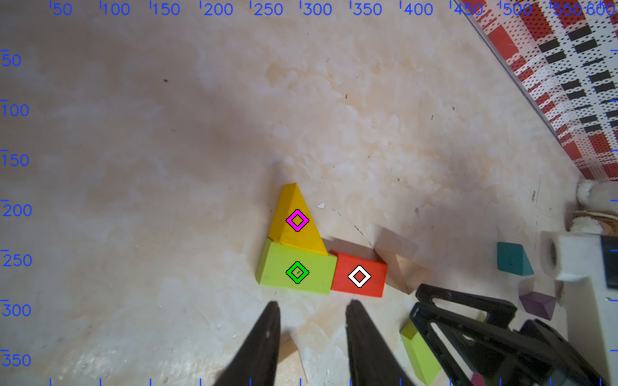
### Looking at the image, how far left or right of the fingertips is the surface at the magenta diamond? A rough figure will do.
1 centimetre to the left

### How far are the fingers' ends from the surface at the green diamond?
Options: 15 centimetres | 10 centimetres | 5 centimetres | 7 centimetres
7 centimetres

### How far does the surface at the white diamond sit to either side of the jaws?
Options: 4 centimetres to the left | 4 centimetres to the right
4 centimetres to the right

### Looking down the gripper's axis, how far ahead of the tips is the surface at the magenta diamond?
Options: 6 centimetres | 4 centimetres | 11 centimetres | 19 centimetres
6 centimetres

